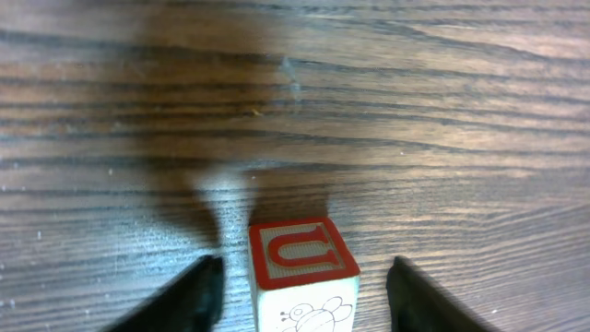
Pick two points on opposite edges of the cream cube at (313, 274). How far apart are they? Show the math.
Real size: about 3.1 cm
Opposite edges: (250, 274), (359, 274)
Apparent size = 359 - 250 = 109 px
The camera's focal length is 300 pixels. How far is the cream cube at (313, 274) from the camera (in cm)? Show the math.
Depth = focal length * real size / apparent size = 300 * 3.1 / 109 = 8.5 cm
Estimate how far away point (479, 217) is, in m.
0.13
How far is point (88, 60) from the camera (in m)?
0.07
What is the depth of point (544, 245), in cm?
15.4
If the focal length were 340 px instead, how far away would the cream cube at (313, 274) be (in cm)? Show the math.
Depth = focal length * real size / apparent size = 340 * 3.1 / 109 = 9.7 cm
